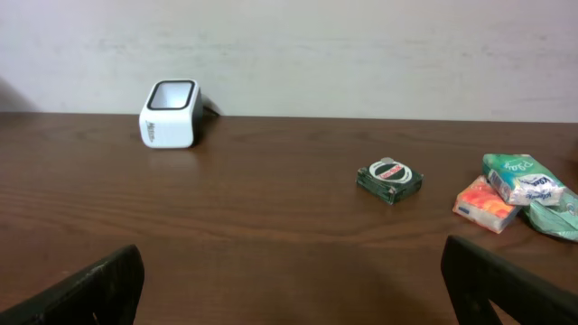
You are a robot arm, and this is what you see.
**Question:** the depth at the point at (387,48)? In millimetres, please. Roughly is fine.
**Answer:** 541

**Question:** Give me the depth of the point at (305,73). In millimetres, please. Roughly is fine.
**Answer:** 576

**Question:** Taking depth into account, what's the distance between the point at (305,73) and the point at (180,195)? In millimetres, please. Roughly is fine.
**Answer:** 336

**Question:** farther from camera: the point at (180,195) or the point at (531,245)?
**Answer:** point at (180,195)

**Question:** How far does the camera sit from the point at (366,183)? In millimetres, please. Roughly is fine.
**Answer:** 399

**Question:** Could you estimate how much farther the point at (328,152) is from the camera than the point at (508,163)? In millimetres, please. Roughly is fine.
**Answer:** 141

